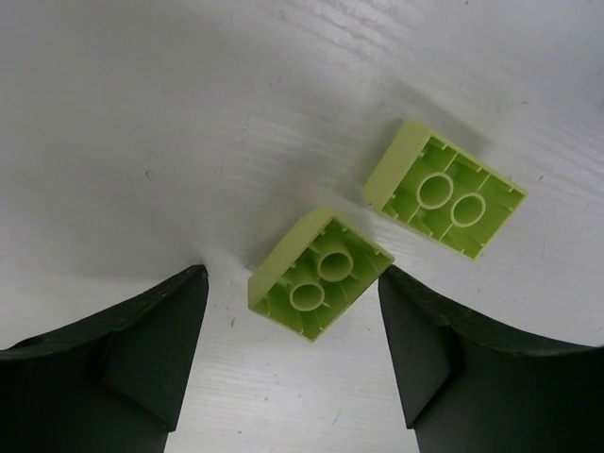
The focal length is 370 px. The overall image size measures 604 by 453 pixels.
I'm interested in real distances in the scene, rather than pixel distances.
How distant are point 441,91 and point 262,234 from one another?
8.4 centimetres

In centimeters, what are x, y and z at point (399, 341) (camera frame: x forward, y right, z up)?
(11.8, 3.1, -3.5)

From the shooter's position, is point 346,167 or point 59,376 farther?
point 346,167

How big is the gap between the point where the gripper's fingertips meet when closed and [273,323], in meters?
0.032

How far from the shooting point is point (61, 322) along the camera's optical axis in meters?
0.152

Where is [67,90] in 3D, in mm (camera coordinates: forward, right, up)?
(114, -74, 44)

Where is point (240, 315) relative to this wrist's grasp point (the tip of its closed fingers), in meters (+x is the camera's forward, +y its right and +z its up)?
(0.014, -0.023, -0.021)

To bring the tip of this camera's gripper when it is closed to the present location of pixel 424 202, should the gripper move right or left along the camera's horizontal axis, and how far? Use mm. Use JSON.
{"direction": "right", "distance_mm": 47}

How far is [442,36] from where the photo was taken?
4.83 inches

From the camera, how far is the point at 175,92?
0.119 metres

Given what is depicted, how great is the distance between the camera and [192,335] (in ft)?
0.439

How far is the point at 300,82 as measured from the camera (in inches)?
4.85

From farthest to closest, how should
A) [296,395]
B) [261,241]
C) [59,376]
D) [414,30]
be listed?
1. [296,395]
2. [261,241]
3. [414,30]
4. [59,376]

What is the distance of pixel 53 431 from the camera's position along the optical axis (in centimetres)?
6.4

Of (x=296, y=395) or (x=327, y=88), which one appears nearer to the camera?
(x=327, y=88)

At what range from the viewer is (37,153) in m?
0.121

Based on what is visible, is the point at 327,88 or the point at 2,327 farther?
the point at 2,327

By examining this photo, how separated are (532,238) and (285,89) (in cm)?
12.9

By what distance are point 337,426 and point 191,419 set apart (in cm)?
8.0

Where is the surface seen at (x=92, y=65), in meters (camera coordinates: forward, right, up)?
(0.112, -0.065, 0.051)

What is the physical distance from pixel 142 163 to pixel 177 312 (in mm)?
53

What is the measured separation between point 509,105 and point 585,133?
0.038m

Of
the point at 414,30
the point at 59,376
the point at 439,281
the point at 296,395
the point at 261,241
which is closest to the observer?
the point at 59,376

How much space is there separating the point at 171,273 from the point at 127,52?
8.0 cm

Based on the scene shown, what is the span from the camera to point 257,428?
19.9 cm

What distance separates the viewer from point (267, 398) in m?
0.190

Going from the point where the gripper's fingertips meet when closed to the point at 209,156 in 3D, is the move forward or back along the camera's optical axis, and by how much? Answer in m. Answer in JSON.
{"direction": "back", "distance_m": 0.020}
